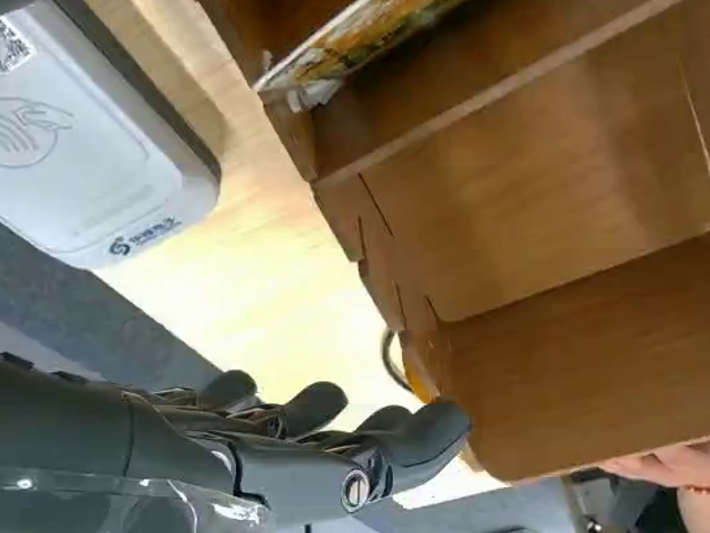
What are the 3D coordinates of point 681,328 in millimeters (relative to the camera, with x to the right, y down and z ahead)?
(100, 19, 182)

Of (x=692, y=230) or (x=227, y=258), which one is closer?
(x=692, y=230)

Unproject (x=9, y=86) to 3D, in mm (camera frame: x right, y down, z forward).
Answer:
(-114, -59, 176)

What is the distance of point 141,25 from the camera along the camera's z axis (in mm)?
196

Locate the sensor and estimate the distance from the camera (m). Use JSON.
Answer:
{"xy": [65, 154], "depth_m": 0.197}

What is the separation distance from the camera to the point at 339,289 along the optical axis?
1.047 feet

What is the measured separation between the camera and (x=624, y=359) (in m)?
0.18

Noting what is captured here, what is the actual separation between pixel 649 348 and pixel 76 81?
202 mm

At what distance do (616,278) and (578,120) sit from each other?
61mm

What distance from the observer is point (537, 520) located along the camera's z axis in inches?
123.41

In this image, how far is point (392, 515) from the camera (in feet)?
9.41

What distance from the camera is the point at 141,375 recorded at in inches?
65.74

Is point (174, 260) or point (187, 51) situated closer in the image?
point (187, 51)

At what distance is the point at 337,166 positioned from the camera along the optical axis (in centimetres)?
14.2

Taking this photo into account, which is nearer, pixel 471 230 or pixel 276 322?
pixel 471 230

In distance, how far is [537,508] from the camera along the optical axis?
298.0cm

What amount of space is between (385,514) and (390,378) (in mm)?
2710

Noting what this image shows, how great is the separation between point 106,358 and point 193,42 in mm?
1578
